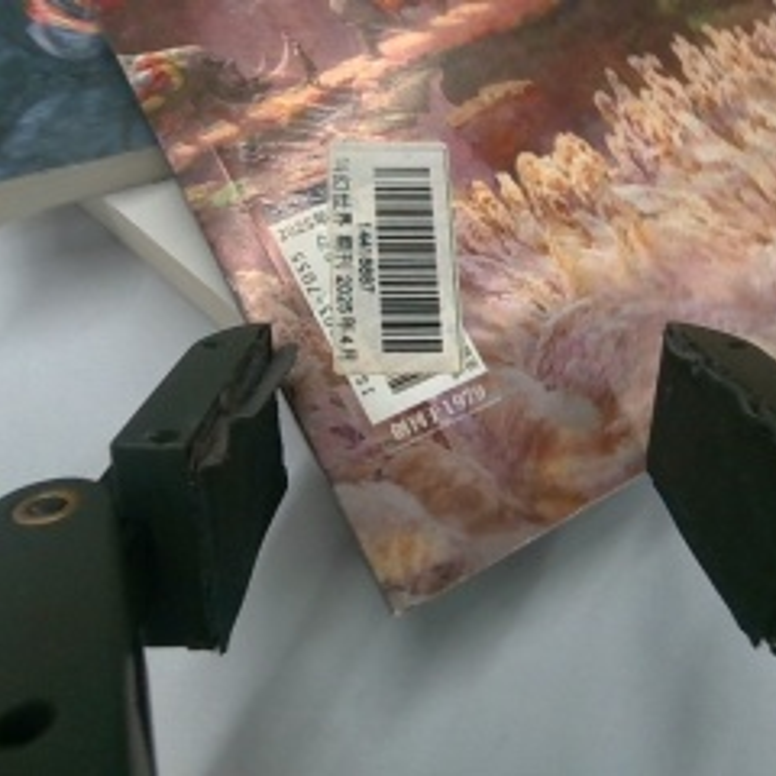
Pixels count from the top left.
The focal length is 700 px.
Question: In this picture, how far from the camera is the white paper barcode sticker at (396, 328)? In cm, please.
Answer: It's 9.6 centimetres away.

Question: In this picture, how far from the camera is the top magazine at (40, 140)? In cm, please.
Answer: It's about 11.8 centimetres away.

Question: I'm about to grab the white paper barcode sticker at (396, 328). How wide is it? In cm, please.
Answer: Close to 1.8 centimetres.

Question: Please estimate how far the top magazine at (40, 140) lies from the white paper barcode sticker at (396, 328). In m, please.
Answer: Somewhere around 0.073 metres.

